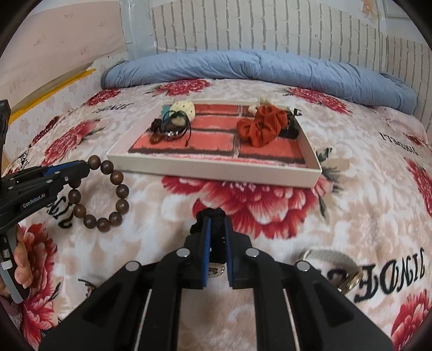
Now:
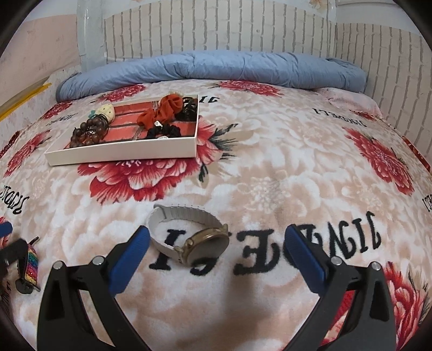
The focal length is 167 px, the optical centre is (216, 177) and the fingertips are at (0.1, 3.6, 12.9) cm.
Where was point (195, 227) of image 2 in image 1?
[328, 265]
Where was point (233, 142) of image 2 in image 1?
[336, 172]
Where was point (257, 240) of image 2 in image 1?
[366, 274]
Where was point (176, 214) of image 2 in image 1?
[317, 255]
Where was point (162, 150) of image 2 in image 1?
[283, 178]
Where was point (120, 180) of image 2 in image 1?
[239, 208]
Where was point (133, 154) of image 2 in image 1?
[247, 176]
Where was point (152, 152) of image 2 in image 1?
[271, 178]
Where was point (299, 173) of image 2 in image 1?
[386, 211]
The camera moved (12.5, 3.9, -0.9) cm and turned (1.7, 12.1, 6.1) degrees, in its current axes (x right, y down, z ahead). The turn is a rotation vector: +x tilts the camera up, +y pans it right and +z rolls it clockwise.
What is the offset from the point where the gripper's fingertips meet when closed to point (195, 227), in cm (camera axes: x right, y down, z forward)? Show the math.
In image 1: (328, 265)
Lens distortion: too large to triangulate
Depth ≈ 16.3 cm
Right of the camera ≈ -2.1 cm
Down from the camera ≈ 5.2 cm
Offset = (right, down, depth) - fingertips = (-2.1, 5.2, 16.3) - (0.1, 3.6, 12.9) = (-2.2, 1.6, 3.4) cm
Between the fingers? no
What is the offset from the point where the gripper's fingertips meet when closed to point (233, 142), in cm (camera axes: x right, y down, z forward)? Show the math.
In image 1: (336, 172)
Lens distortion: too large to triangulate
Depth ≈ 28.3 cm
Right of the camera = (x - centre x) * depth / focal length = (233 - 216) * 28.3 / 167 = 2.9 cm
Down from the camera = (y - centre y) * depth / focal length = (142 - 177) * 28.3 / 167 = -5.9 cm
Offset = (right, down, depth) - fingertips = (2.9, -5.9, 28.3) - (0.1, 3.6, 12.9) = (2.8, -9.5, 15.4) cm
Between the fingers? no
